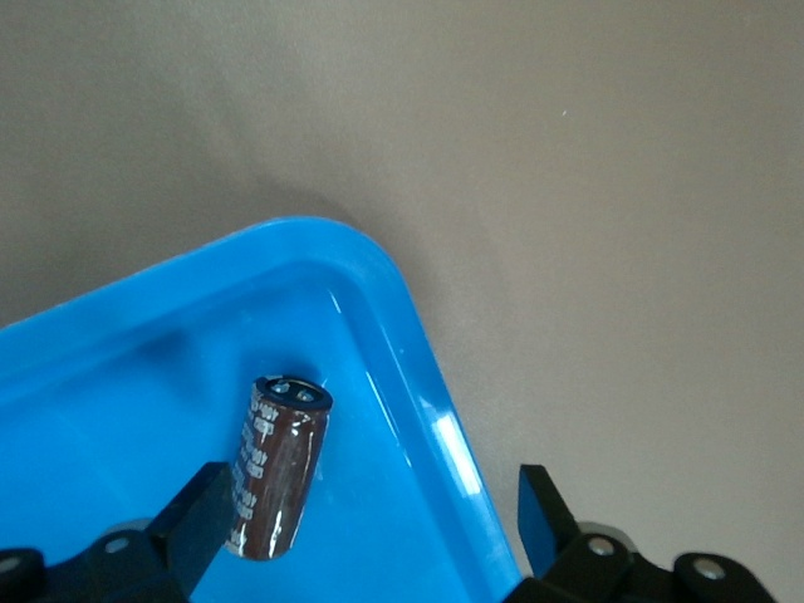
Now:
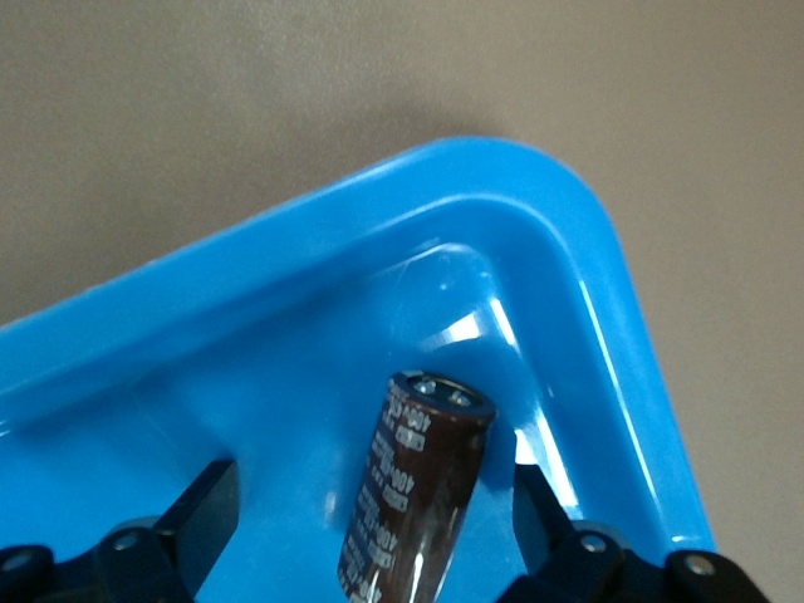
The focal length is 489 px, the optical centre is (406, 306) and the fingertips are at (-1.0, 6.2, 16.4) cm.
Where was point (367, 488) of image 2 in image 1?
[238, 463]
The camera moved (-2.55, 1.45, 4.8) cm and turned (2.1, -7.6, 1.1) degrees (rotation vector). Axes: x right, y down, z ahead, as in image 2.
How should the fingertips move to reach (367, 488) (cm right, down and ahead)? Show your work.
In image 1: (238, 463)
Lens distortion: small
With the camera's turn undone = (238, 463) rotated by (-2.1, 7.6, -1.1) degrees = (309, 480)
Parallax in x = 309 - 367 = -58 px
Pixels from centre = 309 - 406 = -97 px
Depth = (focal length * move right - pixels from centre * move ahead) / parallax = (489 * (-2.55) - (-97) * 4.8) / (-58) = (-1246.95 - (-465.6)) / (-58) = -781.35 / (-58) = 13.5 cm
Right of the camera = (x - centre x) * depth / focal length = (367 - 406) * 13.5 / 489 = -1.1 cm
Down from the camera = (y - centre y) * depth / focal length = (488 - 306) * 13.5 / 489 = 5.0 cm
Offset = (right, down, depth) - fingertips = (-1.1, 5.0, 13.5) - (-1.0, 6.2, 16.4) = (-0.1, -1.2, -2.9) cm
If I closed now, would that point be between the fingertips? maybe
